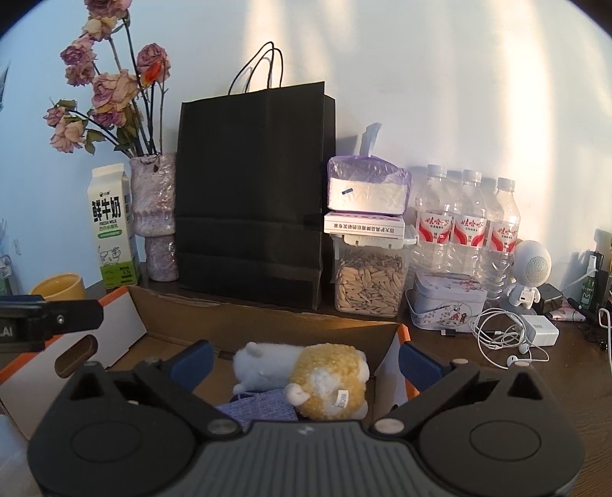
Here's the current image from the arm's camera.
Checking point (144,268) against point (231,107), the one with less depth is point (231,107).
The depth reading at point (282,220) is 0.398 m.
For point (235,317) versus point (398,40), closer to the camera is point (235,317).
